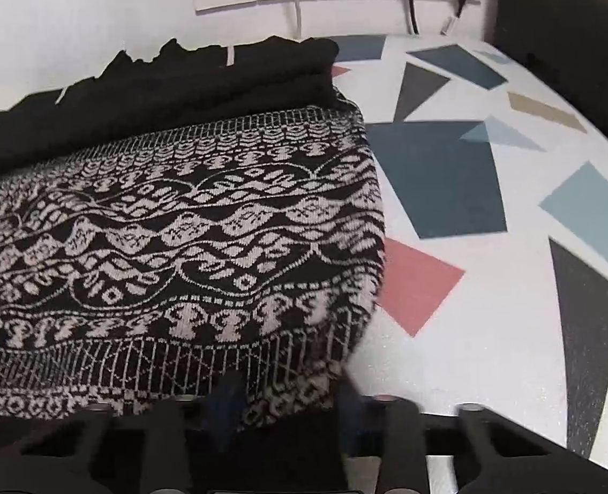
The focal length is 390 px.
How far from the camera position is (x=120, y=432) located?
0.08m

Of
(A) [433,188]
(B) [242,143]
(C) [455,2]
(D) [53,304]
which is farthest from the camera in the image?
(C) [455,2]

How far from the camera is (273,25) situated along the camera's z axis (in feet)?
1.70

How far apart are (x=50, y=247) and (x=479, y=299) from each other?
0.27 metres

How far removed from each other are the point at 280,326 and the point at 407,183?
0.465 ft

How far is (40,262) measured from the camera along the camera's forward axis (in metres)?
0.23

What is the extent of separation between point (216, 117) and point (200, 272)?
0.19 metres

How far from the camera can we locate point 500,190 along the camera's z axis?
0.26 m

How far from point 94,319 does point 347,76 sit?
0.34 meters

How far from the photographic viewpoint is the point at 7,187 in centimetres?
30.7

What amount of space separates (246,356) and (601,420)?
178 millimetres

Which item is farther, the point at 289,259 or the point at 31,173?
the point at 31,173

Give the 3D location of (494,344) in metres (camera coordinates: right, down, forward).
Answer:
(0.094, 0.046, 0.178)

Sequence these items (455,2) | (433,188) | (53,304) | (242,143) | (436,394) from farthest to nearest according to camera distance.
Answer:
(455,2) > (242,143) > (433,188) > (53,304) > (436,394)

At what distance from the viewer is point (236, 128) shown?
33.0 cm

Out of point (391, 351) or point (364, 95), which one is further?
point (364, 95)

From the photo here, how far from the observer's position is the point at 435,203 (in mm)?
254

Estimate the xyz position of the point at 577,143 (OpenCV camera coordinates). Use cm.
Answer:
(25.9, -10.4, 31.1)

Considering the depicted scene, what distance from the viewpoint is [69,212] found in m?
0.27

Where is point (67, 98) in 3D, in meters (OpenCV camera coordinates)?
(-0.298, -0.198, 0.430)

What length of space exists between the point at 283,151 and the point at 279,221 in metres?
0.08

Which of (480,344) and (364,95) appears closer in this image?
(480,344)

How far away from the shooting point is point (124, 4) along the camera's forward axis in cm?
45.5
